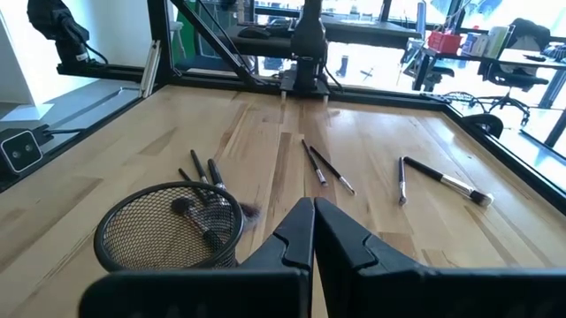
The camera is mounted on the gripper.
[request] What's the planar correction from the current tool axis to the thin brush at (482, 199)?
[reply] Right: 25.8 centimetres / down: 13.6 centimetres.
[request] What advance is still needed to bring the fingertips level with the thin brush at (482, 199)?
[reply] 25.3 centimetres.
